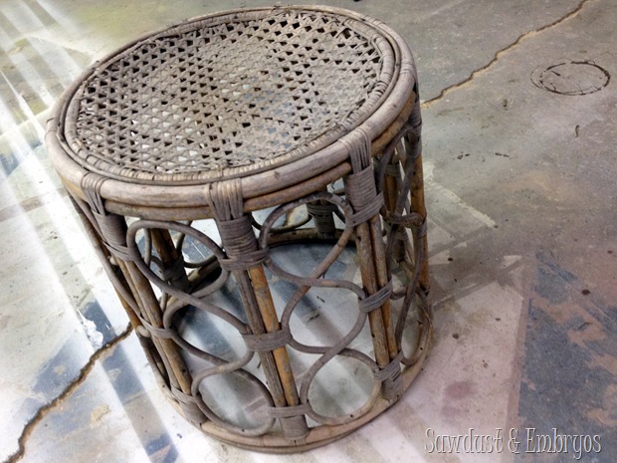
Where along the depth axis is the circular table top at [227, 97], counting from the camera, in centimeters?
111 centimetres

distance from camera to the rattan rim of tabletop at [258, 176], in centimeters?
93 centimetres

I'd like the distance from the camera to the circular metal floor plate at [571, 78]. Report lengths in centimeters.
175 centimetres

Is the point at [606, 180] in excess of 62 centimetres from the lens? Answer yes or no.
Yes

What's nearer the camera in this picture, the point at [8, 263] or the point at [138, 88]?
The point at [138, 88]

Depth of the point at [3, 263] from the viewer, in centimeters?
155 centimetres

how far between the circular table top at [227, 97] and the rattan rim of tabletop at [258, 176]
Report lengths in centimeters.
22 centimetres

